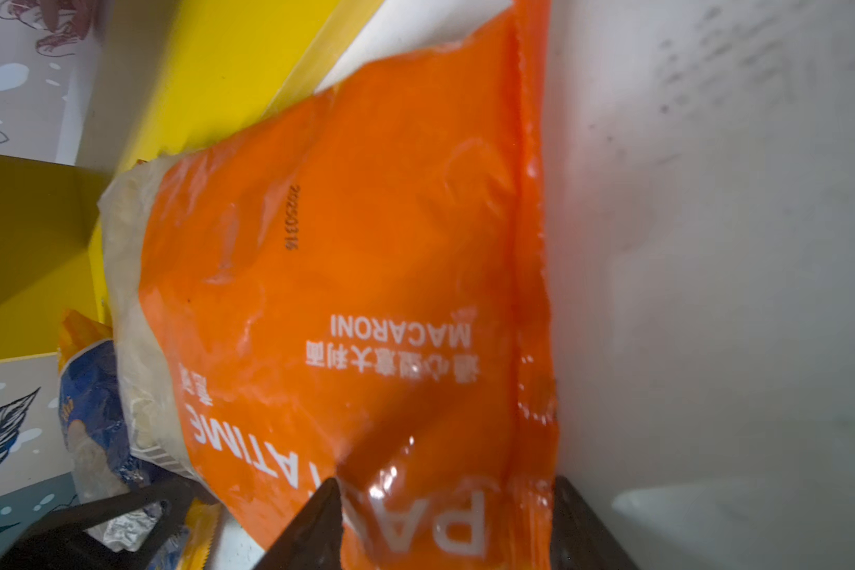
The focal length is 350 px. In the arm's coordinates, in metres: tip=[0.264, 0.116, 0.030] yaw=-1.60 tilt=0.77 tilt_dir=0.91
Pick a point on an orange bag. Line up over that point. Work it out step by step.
Orange bag: pixel (342, 285)
Where the gripper would land: (442, 495)
Offset right in the image ~ -0.017 m
Offset up in the image ~ 0.053 m
Image right, in the arm's axes = (cos(yaw), sin(yaw)) = (cos(-1.60), sin(-1.60)) = (-0.029, -1.000)
Image up, in the arm's axes = (-sin(yaw), cos(yaw)) = (1.000, -0.029)
Move = offset right * image right + offset up * image up = -0.017 * (-0.029, -1.000) + 0.053 * (1.000, -0.029) = (0.053, 0.015) m
New position = tip + move = (0.264, 0.116) + (0.053, 0.015) = (0.317, 0.131) m
Distance to move = sqrt(0.053**2 + 0.015**2) = 0.055 m
Already lined up (within 0.02 m)? 0.055 >= 0.02, so no
